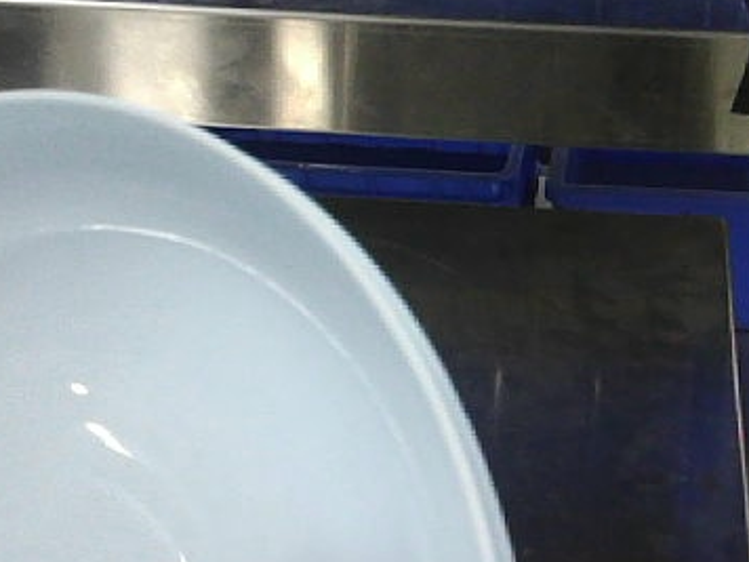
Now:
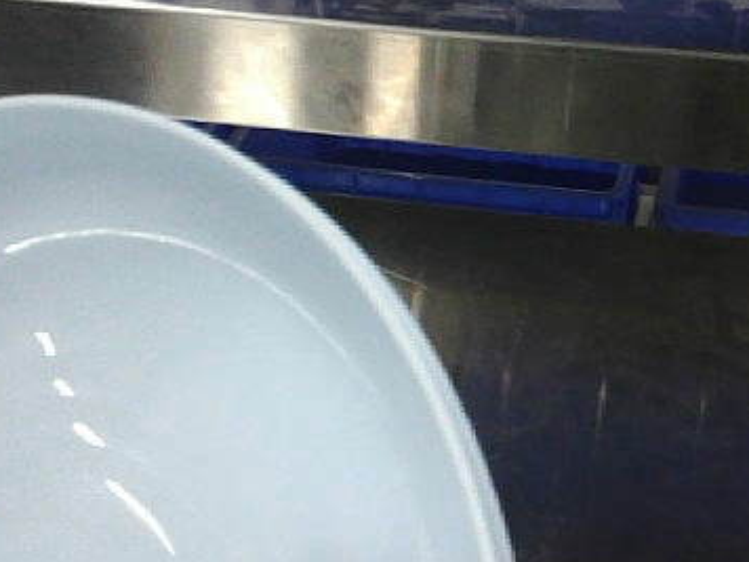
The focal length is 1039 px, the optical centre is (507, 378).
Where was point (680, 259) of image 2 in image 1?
[541, 238]
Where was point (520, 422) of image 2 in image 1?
hidden
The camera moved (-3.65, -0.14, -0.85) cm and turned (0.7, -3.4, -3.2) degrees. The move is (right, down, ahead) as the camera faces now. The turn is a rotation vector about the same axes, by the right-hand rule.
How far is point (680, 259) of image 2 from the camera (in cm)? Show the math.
Same point in image 1: (541, 238)
Lens distortion: small
With the camera's turn undone = (541, 238) rotated by (-0.7, 3.4, 3.2) degrees = (610, 254)
Shift in x = 610 - 680 = -70 px
Pixels from centre = 610 - 507 = 103 px
Depth = (focal length * move right - pixels from centre * move ahead) / shift = (1039 * (-3.65) - 103 * (-0.85)) / (-70) = (-3792.35 - (-87.55)) / (-70) = -3704.8 / (-70) = 52.9 cm
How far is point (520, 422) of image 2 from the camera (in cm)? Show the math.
Same point in image 1: hidden, so can't triangulate
Estimated depth ≈ 43.7 cm
